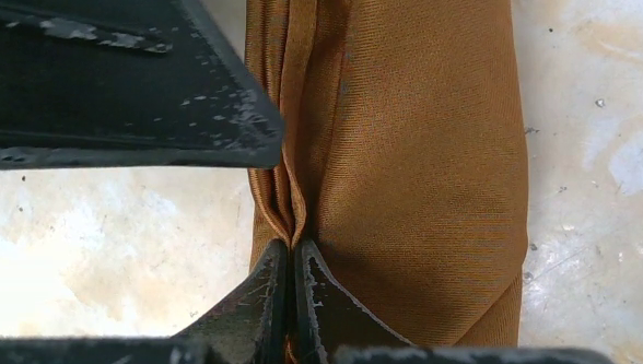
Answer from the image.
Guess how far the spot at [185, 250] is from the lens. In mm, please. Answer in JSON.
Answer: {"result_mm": 167}
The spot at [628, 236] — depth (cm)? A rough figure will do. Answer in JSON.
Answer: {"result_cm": 13}
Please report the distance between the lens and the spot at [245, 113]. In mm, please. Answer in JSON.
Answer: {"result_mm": 105}
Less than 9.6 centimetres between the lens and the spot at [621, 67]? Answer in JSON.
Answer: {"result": false}
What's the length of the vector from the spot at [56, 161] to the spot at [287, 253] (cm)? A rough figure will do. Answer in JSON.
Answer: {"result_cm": 7}
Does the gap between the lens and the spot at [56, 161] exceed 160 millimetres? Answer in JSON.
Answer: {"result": false}
